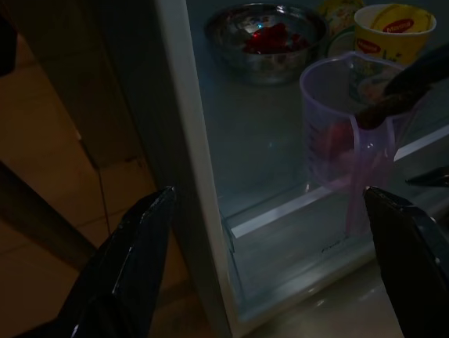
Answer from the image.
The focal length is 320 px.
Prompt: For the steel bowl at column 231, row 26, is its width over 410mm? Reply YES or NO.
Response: NO

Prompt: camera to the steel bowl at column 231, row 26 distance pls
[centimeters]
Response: 48.3

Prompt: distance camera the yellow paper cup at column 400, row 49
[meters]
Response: 0.360

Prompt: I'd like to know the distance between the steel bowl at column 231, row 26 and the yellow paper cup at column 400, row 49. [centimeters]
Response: 24.8

